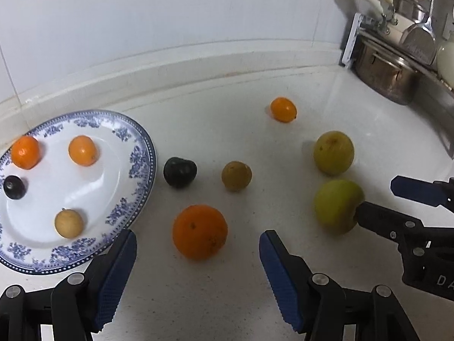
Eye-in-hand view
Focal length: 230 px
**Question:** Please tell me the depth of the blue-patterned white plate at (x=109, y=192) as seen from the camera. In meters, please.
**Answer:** ~0.212 m

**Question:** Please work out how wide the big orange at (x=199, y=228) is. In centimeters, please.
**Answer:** ~3.9 cm

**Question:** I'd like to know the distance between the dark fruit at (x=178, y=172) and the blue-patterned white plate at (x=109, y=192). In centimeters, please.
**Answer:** ~7.0 cm

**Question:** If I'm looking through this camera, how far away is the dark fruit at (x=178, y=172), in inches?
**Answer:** ~8.3 in

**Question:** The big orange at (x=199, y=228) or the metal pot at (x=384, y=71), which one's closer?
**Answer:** the big orange

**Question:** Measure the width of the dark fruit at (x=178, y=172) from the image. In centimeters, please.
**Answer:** ~3.0 cm

